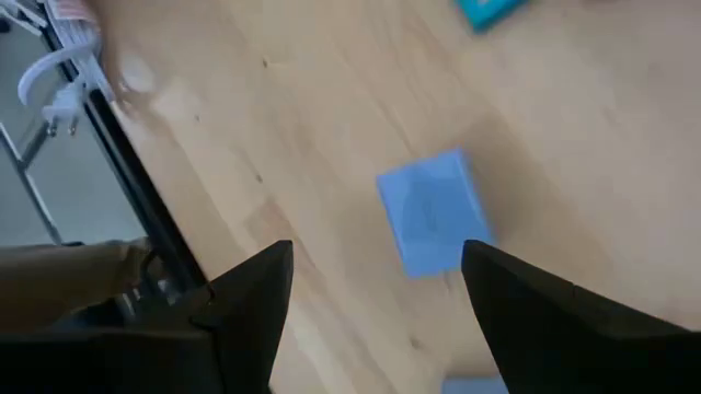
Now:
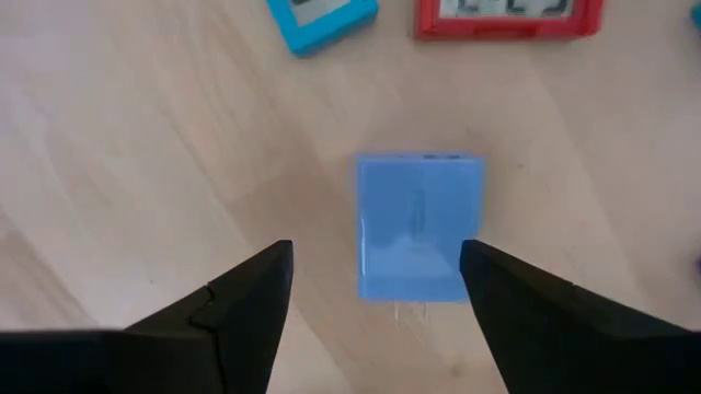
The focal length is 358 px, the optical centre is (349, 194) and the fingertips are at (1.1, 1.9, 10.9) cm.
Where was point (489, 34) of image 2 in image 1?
out of view
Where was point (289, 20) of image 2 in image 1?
[470, 1]
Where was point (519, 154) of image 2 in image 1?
out of view
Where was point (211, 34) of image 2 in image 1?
[411, 33]
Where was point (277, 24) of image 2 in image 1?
[461, 8]
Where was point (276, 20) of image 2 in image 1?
[460, 5]
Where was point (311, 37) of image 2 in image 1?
[487, 13]
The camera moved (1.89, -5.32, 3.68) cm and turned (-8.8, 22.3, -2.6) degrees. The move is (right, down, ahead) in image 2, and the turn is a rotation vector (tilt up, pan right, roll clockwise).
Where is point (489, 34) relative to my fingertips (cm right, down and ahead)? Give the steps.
In image 1: out of view, so can't triangulate
Depth ≈ 13.2 cm
Right of the camera = (x − centre x) × depth / focal length = (489 − 349) × 13.2 / 358 = 5.2 cm
Down from the camera = (y − centre y) × depth / focal length = (34 − 194) × 13.2 / 358 = -5.9 cm
From the fingertips = (right, down, depth) − fingertips = (5.2, -5.9, 13.2) − (1.1, 1.9, 10.9) = (4.1, -7.8, 2.3) cm
If I closed now, would that point be between the fingertips? no
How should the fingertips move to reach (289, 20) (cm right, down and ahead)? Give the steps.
In image 1: (470, 1)
Lens distortion: small
Corrected for the turn = (470, 1) rotated by (8.8, -22.3, 2.6) degrees = (341, -60)
Shift in y = -60 − 20 = -80 px
Pixels from centre = -60 − 194 = -254 px
Depth = (focal length × move down − pixels from centre × move ahead) / shift = (358 × (-5.32) − (-254) × 3.68) / (-80) = (-1904.56 − (-934.72)) / (-80) = -969.84 / (-80) = 12.1 cm
Right of the camera = (x − centre x) × depth / focal length = (289 − 349) × 12.1 / 358 = -2.0 cm
Down from the camera = (y − centre y) × depth / focal length = (20 − 194) × 12.1 / 358 = -5.9 cm
From the fingertips = (right, down, depth) − fingertips = (-2.0, -5.9, 12.1) − (1.1, 1.9, 10.9) = (-3.1, -7.8, 1.2) cm
If I closed now, would that point be between the fingertips? no
